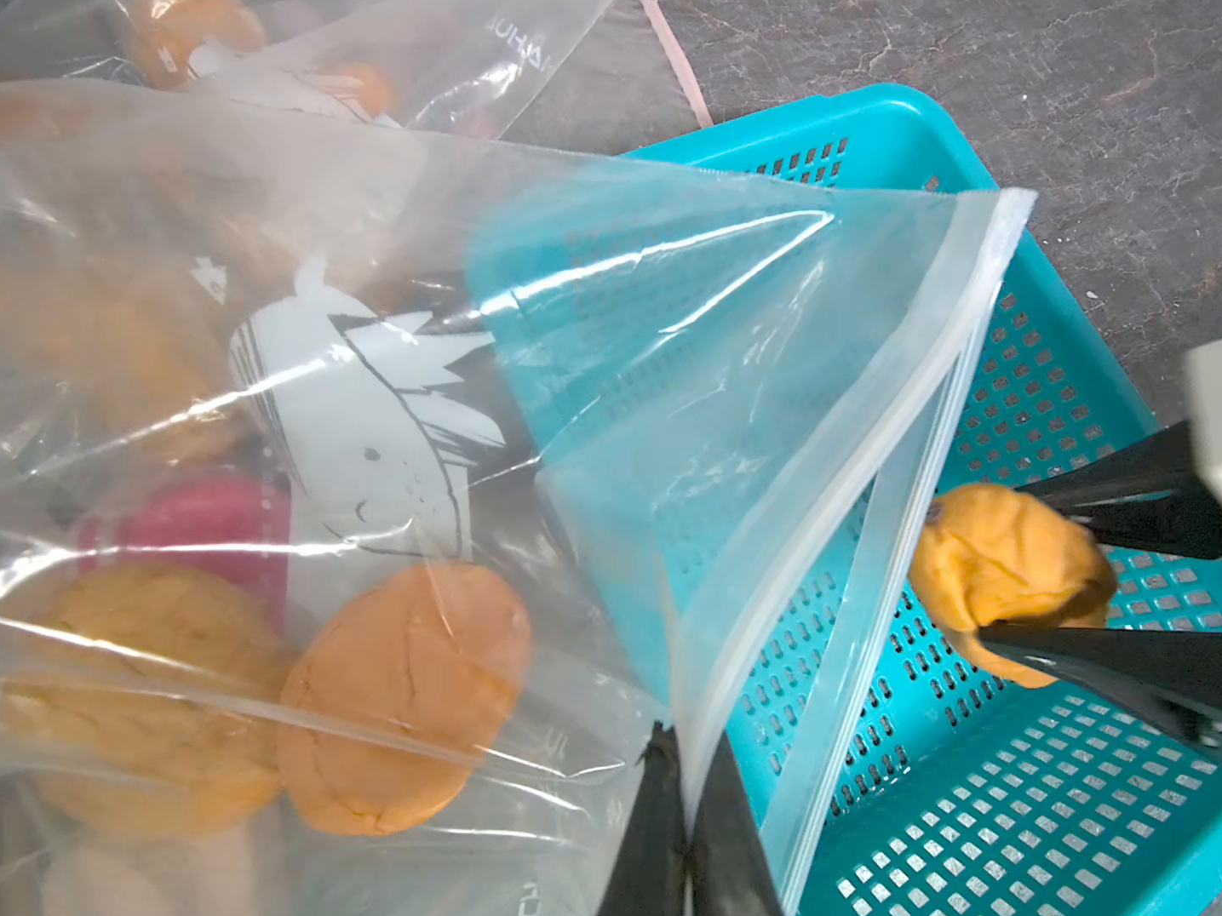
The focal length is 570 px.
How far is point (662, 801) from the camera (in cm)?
7.2
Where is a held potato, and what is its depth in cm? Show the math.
Pixel: (1007, 569)
Edges: (961, 655), (1052, 510)
Apparent span = √((1052 - 961)² + (655 - 510)²) = 171 px
Actual span ≈ 5.7 cm
Distance from the camera = focal length × actual span / apparent span = 570 × 5.7 / 171 = 19.0 cm
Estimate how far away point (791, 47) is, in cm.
44.7
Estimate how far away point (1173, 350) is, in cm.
42.7
